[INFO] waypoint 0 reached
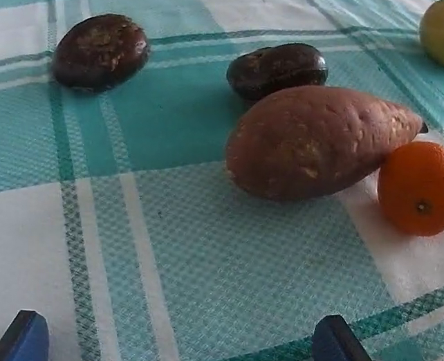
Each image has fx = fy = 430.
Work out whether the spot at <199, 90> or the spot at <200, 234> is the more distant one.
The spot at <199, 90> is deeper.

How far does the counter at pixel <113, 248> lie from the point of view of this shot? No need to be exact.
Looks like 13 centimetres.

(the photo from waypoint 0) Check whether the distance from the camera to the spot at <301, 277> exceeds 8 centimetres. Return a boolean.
true

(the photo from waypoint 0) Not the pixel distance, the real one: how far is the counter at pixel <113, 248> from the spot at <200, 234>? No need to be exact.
Roughly 3 centimetres in a straight line.

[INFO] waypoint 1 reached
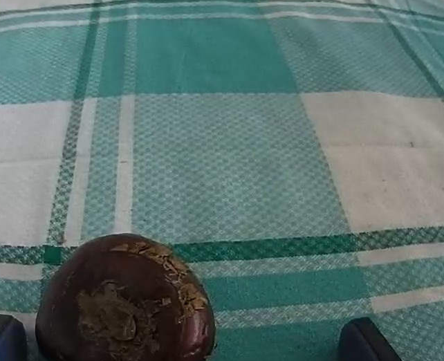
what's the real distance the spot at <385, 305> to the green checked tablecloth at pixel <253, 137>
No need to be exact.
About 8 centimetres.

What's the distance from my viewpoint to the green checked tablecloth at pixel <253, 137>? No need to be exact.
Close to 17 centimetres.

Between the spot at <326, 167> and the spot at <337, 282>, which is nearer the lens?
The spot at <337, 282> is the nearer one.

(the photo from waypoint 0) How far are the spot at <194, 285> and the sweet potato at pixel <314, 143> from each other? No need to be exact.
It comes to 6 centimetres.

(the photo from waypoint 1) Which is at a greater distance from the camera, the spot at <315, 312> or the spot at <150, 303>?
The spot at <315, 312> is further away.

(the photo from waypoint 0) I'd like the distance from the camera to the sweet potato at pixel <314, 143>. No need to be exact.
Somewhere near 13 centimetres.

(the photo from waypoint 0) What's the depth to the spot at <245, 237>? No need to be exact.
The camera is 14 centimetres from the spot at <245, 237>.

